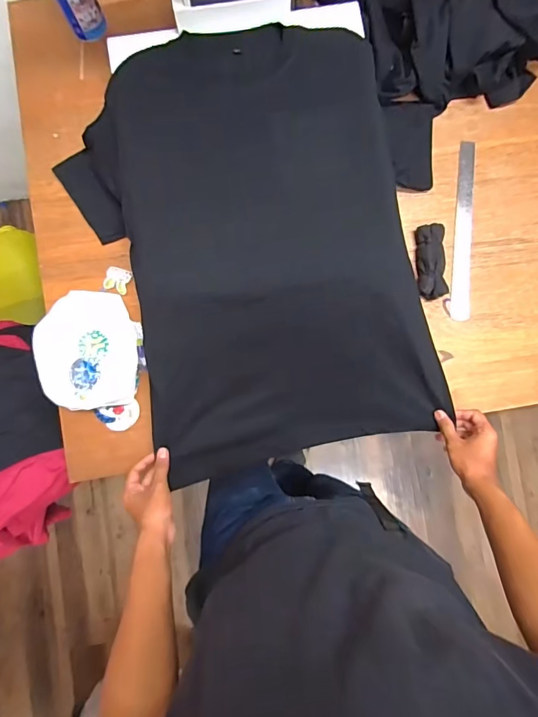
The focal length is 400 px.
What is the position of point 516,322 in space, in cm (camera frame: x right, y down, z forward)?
(44.5, -6.4, 72.8)

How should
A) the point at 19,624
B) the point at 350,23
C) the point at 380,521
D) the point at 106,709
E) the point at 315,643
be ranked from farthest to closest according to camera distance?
the point at 19,624, the point at 350,23, the point at 380,521, the point at 106,709, the point at 315,643

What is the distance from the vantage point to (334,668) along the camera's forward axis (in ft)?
0.919

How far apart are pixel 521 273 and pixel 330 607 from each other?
0.664 metres

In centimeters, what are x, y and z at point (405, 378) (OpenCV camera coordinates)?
(23.0, 3.3, 68.2)

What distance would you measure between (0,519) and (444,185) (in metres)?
1.111

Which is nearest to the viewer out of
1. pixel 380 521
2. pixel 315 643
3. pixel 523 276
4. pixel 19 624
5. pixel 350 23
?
pixel 315 643

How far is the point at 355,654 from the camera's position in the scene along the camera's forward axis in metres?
0.288

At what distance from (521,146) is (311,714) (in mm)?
892

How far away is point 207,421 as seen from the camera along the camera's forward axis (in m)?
0.714

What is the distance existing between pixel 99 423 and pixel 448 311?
0.645 meters

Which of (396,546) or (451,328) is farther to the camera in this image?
(451,328)

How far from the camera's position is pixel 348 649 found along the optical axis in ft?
0.963

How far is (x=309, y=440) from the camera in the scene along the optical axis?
0.758m

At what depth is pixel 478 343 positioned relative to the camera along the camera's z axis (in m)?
0.722

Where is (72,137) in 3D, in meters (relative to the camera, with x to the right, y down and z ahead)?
(-0.356, -0.400, 0.720)

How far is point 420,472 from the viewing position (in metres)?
1.481

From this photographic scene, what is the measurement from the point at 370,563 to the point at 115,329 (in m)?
0.538

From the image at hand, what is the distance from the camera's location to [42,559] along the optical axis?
1.423 metres

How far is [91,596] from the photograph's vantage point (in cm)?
142.1

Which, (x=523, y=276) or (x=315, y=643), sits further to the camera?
(x=523, y=276)

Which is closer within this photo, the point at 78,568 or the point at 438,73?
the point at 438,73

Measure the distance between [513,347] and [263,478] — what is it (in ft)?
1.671
